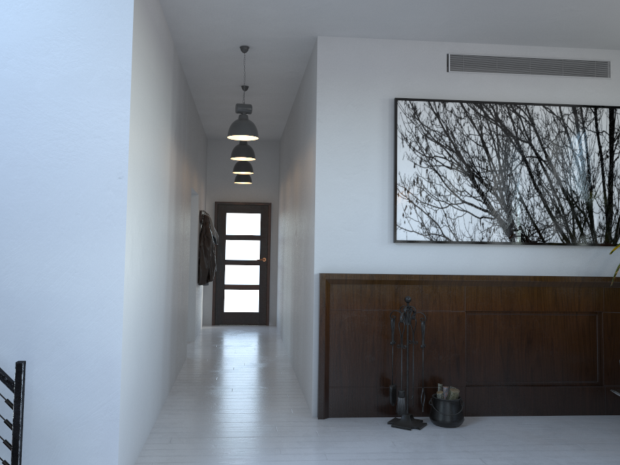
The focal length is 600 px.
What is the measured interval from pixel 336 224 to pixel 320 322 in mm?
852

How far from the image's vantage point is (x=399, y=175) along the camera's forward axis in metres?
5.31

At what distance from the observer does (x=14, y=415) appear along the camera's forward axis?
3133 millimetres

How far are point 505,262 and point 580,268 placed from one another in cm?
69

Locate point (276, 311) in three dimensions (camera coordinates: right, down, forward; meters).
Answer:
(-0.59, 1.41, 10.80)

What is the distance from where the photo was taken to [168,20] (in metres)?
4.93

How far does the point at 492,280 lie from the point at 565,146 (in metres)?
1.41

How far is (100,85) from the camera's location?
11.5 feet

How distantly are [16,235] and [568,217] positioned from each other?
4490 millimetres

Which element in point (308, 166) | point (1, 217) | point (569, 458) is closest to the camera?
point (1, 217)

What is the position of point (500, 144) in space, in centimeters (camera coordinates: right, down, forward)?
(171, -78, 541)

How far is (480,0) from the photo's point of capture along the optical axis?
4469 millimetres

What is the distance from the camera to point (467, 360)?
5.39m

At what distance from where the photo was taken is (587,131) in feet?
18.1

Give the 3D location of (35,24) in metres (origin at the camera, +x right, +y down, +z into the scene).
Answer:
(-1.61, -1.22, 3.46)

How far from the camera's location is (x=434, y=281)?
5.29 m

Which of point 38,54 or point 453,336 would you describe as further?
point 453,336

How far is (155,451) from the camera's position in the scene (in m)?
4.29

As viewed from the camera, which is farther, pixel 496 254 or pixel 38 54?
pixel 496 254

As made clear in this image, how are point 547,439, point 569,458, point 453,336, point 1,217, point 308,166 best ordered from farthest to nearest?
point 308,166 > point 453,336 > point 547,439 > point 569,458 > point 1,217

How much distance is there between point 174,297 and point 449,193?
9.57 ft

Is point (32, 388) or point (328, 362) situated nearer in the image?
point (32, 388)

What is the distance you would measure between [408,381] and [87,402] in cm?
263
